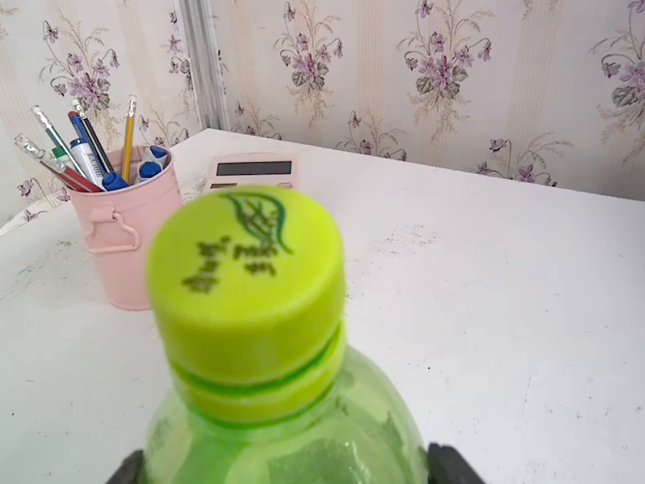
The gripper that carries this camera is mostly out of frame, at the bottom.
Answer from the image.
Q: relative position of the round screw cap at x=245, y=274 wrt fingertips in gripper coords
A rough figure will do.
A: Left by 8 mm; up by 54 mm; back by 9 mm
